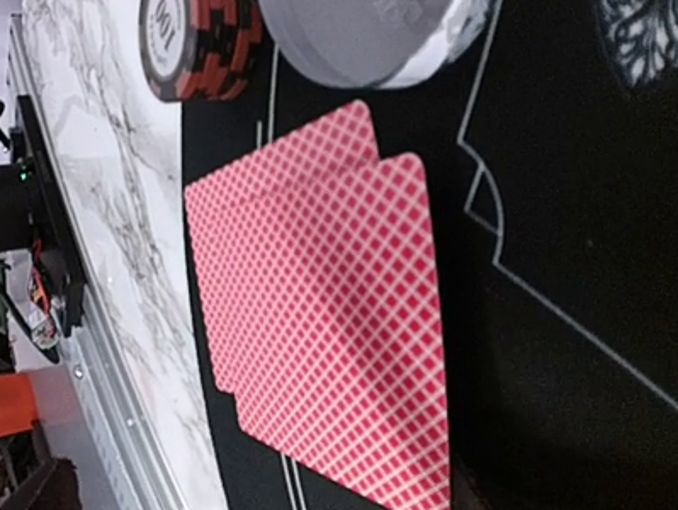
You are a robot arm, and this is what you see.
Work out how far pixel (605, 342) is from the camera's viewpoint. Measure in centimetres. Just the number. 7.6
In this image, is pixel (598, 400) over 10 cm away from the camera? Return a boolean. False
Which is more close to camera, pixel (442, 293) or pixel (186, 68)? pixel (442, 293)
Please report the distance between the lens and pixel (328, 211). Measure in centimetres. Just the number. 11.4
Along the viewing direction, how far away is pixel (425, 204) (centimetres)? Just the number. 9.3
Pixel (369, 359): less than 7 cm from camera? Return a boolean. False
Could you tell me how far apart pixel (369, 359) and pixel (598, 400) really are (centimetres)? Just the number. 4.4
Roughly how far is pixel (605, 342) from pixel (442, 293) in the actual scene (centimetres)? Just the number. 3.1
